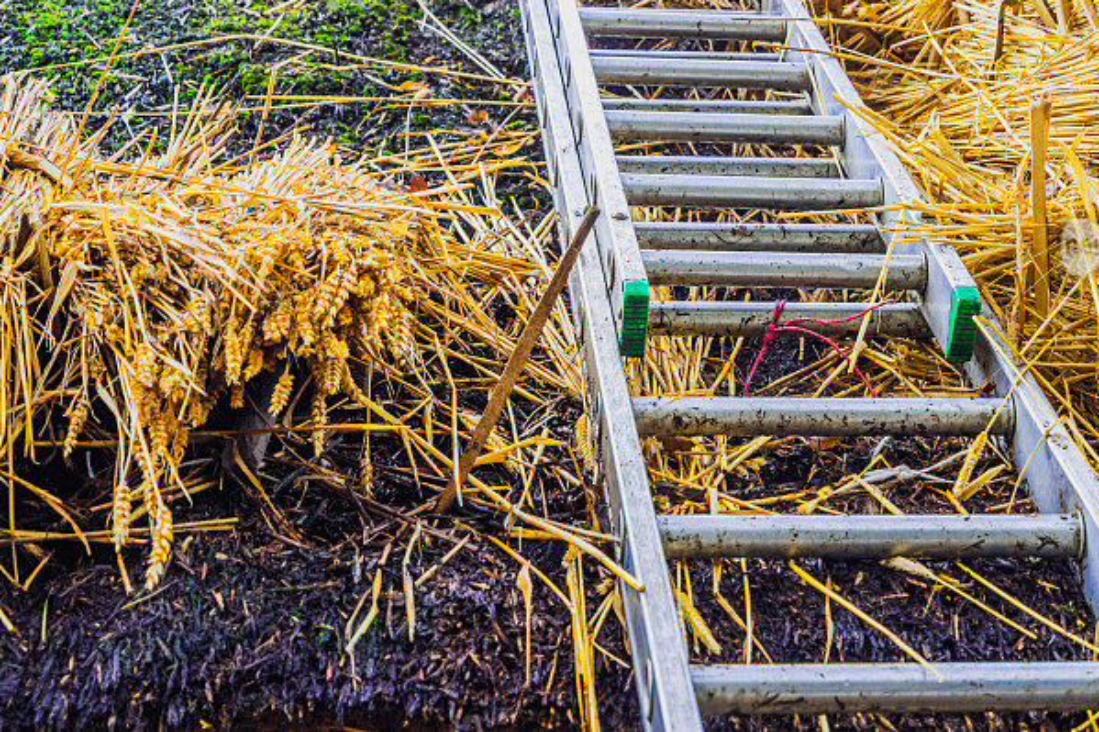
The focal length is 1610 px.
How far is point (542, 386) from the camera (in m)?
1.52
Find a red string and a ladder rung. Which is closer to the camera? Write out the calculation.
Red string: pixel (800, 329), depth: about 156.4 cm
Ladder rung: pixel (932, 687), depth: about 120.8 cm
Compare the depths: 120.8 < 156.4
Answer: ladder rung
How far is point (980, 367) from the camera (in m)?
1.54
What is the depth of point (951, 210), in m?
1.59
